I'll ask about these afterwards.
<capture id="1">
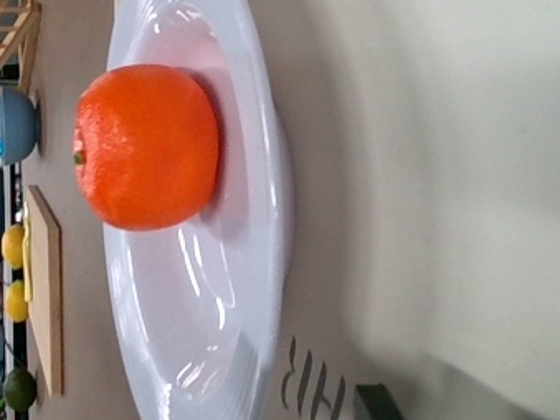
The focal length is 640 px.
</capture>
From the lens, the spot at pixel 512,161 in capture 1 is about 5.7 in away.
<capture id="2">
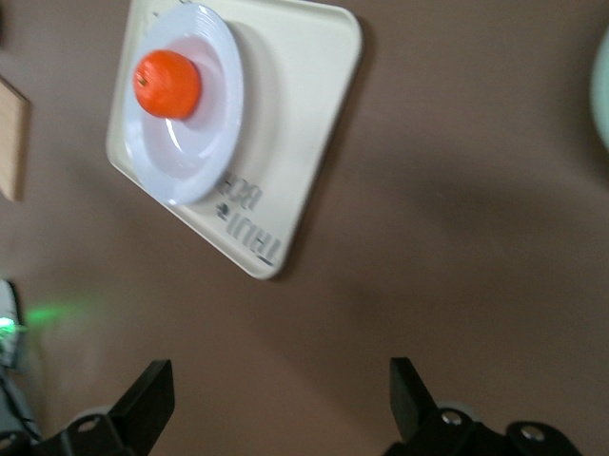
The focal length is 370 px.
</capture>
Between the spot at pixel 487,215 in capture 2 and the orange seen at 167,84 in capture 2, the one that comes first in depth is the spot at pixel 487,215 in capture 2.
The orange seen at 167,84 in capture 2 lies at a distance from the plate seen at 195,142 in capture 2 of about 2.9 in.
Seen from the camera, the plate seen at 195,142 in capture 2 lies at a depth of 17.7 in.
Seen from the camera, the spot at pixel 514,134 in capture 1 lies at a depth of 5.7 in.
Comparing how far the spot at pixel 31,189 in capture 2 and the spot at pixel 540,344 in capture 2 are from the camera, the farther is the spot at pixel 31,189 in capture 2.
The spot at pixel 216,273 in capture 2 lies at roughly 17.4 in from the camera.
